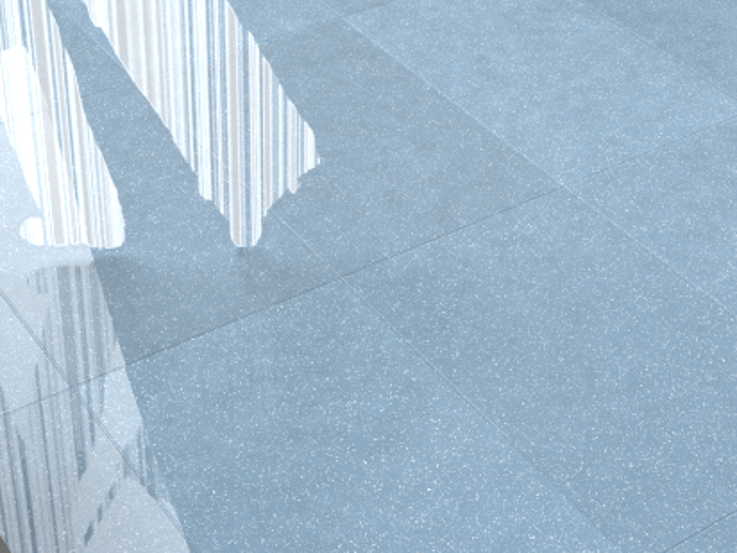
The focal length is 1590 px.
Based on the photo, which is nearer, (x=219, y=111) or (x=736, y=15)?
(x=219, y=111)

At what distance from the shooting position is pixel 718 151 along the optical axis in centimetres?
301

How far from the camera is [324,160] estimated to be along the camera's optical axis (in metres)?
2.95

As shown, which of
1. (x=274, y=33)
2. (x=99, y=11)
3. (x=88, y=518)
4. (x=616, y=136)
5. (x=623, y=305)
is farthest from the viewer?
(x=274, y=33)

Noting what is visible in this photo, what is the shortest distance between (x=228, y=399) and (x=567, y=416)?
52 cm

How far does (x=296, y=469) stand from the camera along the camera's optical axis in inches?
92.1

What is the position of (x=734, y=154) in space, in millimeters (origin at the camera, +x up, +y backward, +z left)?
(231, -3006, -695)

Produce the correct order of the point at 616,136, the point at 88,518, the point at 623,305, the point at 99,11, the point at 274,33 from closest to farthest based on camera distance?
the point at 88,518, the point at 99,11, the point at 623,305, the point at 616,136, the point at 274,33

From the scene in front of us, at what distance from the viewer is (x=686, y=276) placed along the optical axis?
2.71 metres

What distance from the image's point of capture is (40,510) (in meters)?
2.26

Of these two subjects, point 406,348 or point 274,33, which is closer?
point 406,348

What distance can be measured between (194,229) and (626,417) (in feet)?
2.72

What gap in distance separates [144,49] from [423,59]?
0.91m

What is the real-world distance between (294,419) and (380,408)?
0.13 meters

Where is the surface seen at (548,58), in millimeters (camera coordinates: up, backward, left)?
(452, -3266, -373)

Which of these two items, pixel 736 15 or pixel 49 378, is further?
pixel 736 15

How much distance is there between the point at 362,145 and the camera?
2996mm

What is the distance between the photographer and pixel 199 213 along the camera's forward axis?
9.23 feet

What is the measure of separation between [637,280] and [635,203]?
0.73 feet

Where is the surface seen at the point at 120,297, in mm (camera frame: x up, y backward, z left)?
(-34, -2626, 408)

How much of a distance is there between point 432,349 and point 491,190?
0.46 metres

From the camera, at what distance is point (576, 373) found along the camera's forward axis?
252 centimetres

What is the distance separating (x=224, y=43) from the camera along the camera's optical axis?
2.49m
